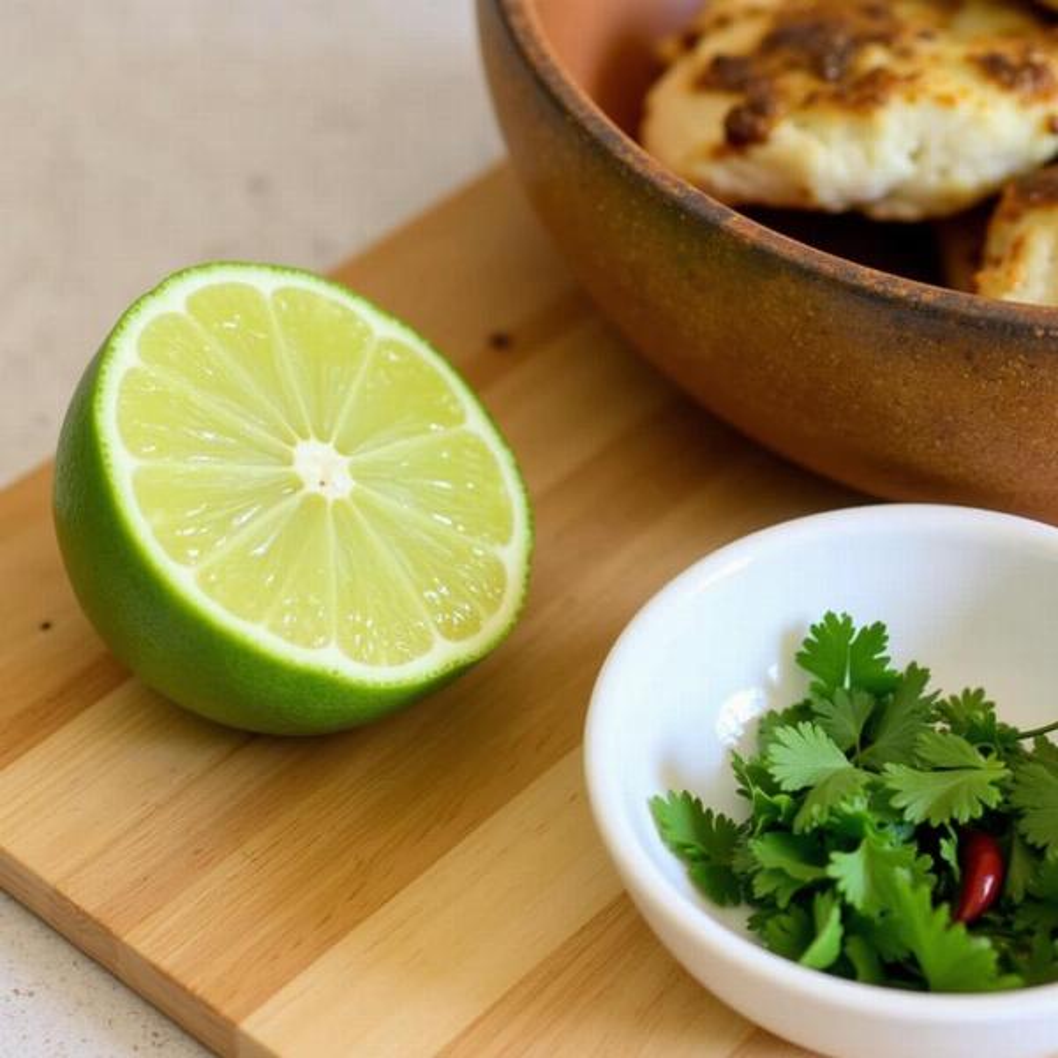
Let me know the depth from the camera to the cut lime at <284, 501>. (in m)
about 0.340m
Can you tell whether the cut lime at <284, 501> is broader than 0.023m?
yes
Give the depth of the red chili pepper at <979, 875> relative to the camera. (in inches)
about 12.4in
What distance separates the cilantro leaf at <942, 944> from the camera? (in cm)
about 30.2cm
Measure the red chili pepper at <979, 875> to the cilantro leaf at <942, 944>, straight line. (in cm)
about 1.5cm
